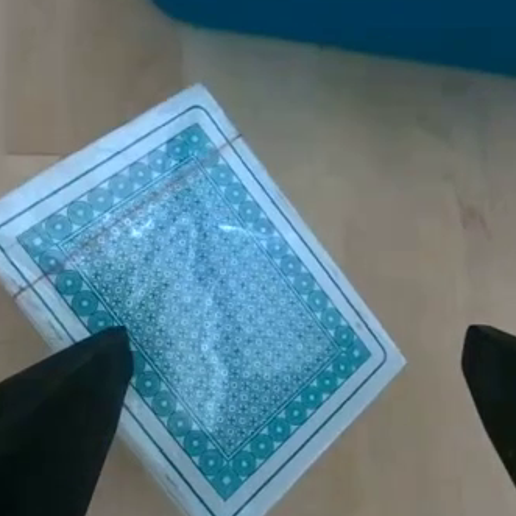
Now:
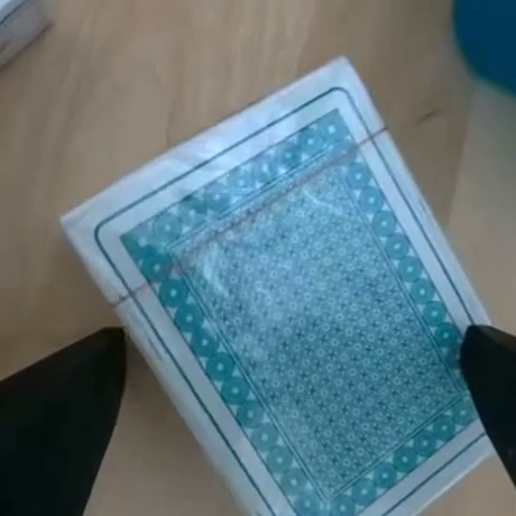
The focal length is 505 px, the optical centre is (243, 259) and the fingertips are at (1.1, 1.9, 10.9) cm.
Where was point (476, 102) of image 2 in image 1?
[186, 41]
